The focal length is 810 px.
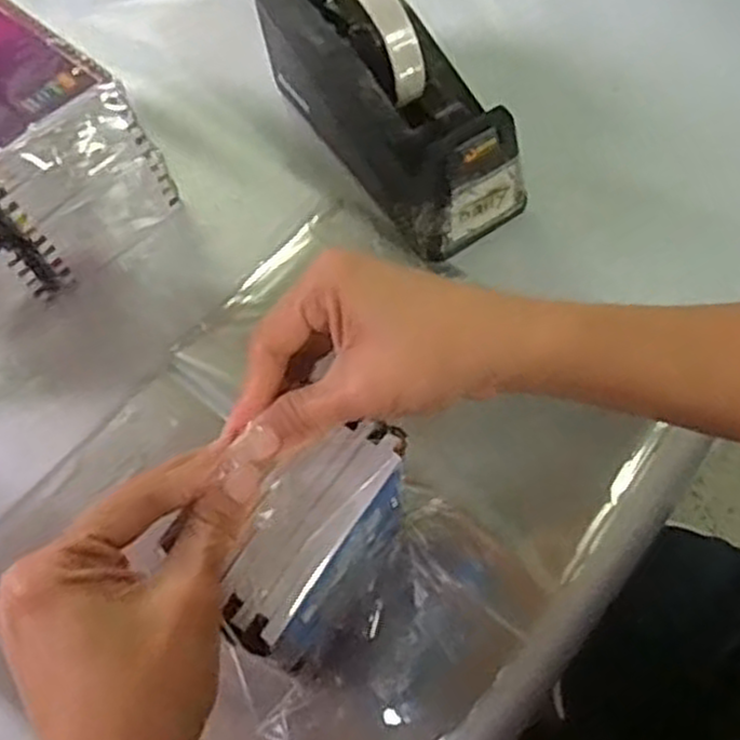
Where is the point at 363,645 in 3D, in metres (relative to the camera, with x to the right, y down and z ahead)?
(-0.002, 0.137, 0.421)

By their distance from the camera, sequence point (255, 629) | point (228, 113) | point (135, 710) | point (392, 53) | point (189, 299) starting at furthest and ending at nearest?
point (228, 113) → point (189, 299) → point (392, 53) → point (255, 629) → point (135, 710)

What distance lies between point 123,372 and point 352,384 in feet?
0.78

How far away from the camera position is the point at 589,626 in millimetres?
421

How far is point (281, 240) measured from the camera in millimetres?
534

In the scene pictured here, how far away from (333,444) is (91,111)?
0.857 feet

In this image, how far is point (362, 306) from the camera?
30.2 cm

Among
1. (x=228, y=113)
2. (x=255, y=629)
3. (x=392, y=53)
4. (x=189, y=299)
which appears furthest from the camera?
(x=228, y=113)

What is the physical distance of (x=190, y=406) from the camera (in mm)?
480

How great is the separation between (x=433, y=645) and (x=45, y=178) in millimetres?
327

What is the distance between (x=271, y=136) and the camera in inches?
22.33

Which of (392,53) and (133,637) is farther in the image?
(392,53)

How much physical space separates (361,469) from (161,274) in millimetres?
263

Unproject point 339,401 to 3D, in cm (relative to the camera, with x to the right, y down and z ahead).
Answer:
(-1.0, 1.1, 30.7)

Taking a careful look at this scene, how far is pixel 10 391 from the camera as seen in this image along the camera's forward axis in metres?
0.50

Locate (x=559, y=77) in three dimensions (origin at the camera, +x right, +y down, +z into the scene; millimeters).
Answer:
(140, -218, 574)

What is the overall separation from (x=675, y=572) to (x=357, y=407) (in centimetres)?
40.3

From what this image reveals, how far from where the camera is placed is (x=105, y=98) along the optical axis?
0.47 metres

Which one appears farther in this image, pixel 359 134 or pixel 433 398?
pixel 359 134

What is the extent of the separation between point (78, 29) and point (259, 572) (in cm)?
50.5

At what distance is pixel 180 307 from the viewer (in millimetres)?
516

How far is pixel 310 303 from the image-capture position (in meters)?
0.31

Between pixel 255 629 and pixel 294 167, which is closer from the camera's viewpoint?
pixel 255 629
